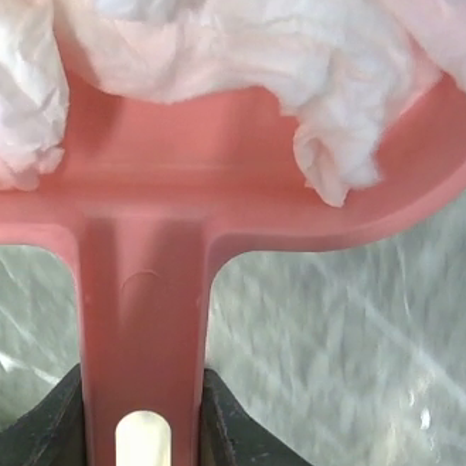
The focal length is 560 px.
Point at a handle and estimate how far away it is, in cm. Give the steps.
Position in the image: (142, 272)
Edges: (84, 389), (200, 385)
Size in pixels = √((200 - 84)² + (389 - 385)²) = 116 px
Actual size ≈ 2.5 cm
Depth = focal length · actual size / size in pixels = 560 · 2.5 / 116 = 12.1 cm
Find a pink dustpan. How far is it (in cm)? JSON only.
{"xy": [165, 191], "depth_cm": 11.6}
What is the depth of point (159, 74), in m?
0.117
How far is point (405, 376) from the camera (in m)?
0.350
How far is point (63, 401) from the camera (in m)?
0.114
